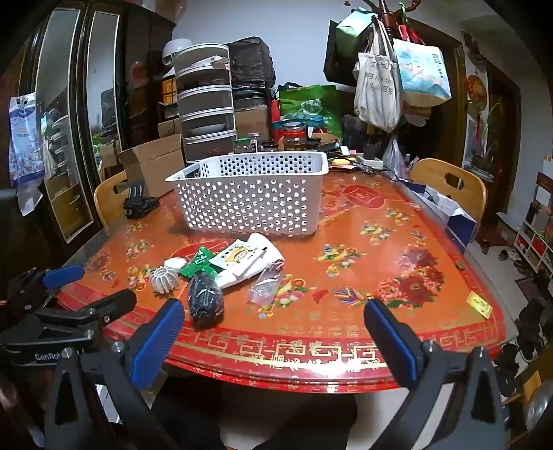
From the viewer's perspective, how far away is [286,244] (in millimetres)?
377

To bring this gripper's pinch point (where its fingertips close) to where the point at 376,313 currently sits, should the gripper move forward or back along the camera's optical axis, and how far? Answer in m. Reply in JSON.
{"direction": "back", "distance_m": 0.032}

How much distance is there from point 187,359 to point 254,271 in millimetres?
149

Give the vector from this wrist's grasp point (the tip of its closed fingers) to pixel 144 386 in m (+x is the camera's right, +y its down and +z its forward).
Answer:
(-0.054, 0.023, -0.071)

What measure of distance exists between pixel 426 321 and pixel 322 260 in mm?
186

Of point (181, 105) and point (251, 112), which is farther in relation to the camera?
point (251, 112)

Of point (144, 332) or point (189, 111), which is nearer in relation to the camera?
point (144, 332)

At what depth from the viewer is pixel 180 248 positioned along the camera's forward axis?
0.390 meters

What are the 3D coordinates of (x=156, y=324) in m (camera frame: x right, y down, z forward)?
(-0.055, 0.040, 0.081)

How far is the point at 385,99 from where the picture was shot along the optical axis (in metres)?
0.747

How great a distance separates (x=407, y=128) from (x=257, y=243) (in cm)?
117.0

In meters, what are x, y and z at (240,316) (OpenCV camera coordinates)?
(-0.043, 0.097, 0.249)

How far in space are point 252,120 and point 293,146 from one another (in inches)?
19.97

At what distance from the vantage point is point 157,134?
3.916ft

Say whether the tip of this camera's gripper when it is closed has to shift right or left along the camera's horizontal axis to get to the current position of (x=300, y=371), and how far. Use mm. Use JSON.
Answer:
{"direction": "right", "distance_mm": 24}

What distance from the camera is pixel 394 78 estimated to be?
665 mm

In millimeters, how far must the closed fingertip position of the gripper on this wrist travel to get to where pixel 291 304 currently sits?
141

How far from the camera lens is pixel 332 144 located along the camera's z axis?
78.9 cm

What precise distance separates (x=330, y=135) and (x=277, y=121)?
35.7 centimetres

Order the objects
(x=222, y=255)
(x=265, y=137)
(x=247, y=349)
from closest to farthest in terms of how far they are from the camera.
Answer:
1. (x=247, y=349)
2. (x=222, y=255)
3. (x=265, y=137)

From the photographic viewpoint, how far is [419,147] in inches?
37.32

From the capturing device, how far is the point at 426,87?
586mm

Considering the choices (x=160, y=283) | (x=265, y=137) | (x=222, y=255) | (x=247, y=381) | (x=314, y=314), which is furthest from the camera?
(x=265, y=137)

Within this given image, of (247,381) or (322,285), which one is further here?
(322,285)

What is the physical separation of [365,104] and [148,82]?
4.588 ft

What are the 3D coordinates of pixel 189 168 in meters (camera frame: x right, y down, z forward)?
(-0.197, -0.160, 0.447)

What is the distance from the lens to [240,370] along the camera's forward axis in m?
0.186
